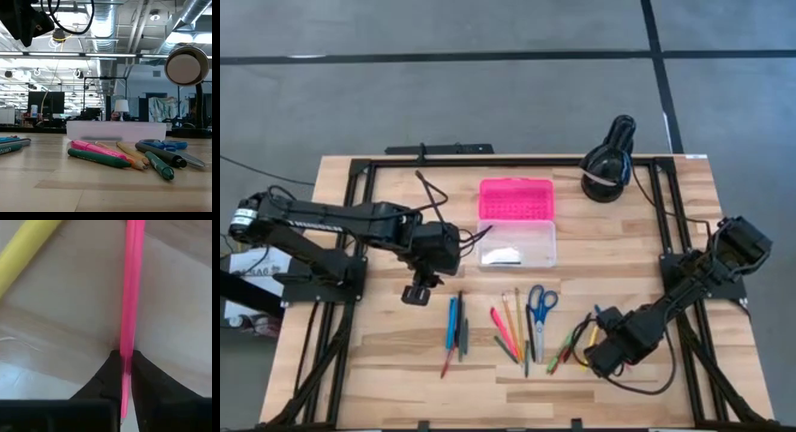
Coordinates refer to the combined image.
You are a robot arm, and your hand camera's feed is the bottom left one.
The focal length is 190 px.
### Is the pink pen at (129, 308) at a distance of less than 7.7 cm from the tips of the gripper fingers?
Yes

